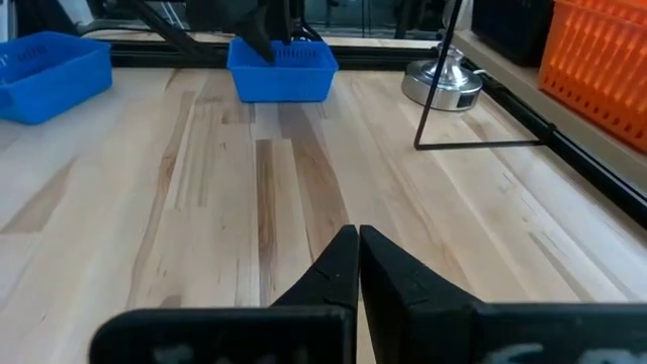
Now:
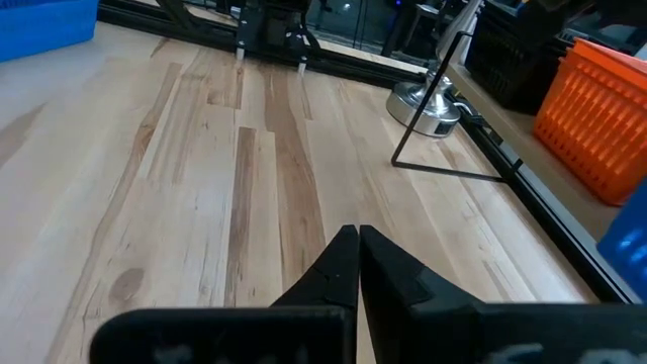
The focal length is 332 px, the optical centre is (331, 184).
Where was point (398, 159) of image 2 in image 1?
[421, 141]
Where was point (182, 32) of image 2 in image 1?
[190, 60]
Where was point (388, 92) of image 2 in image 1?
[402, 75]
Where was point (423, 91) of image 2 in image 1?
[436, 66]
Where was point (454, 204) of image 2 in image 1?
[489, 178]
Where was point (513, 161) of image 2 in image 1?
[548, 120]
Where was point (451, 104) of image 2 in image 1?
[471, 73]
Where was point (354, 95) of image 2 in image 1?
[367, 85]
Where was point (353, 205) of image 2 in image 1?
[379, 197]
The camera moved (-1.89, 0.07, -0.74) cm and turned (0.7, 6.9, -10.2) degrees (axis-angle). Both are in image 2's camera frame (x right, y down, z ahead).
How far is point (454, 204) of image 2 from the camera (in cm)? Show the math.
Same point in image 1: (489, 178)
Lens distortion: small
Without the rotation = (489, 178) rotated by (-0.7, -6.9, 10.2) degrees = (441, 206)
Shift in x = 441 - 454 = -13 px
Pixels from centre = 441 - 331 = 110 px
Depth = (focal length * move right - pixels from centre * move ahead) / shift = (332 * (-1.89) - 110 * (-0.74)) / (-13) = (-627.48 - (-81.4)) / (-13) = -546.08 / (-13) = 42.0 cm
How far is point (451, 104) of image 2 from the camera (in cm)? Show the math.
Same point in image 1: (471, 73)
Lens distortion: small
Without the rotation = (471, 73) rotated by (-0.7, -6.9, 10.2) degrees = (442, 104)
Shift in x = 442 - 451 = -9 px, too small to triangulate
Depth ≈ 56.7 cm
